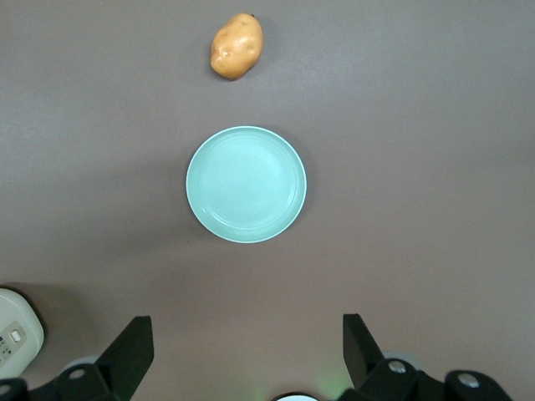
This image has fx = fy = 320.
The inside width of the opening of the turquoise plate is 180 millimetres.
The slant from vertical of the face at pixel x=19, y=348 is 2°.
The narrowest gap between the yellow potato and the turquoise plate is 71 millimetres.
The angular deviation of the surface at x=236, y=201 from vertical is 89°.
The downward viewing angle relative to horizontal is 74°.
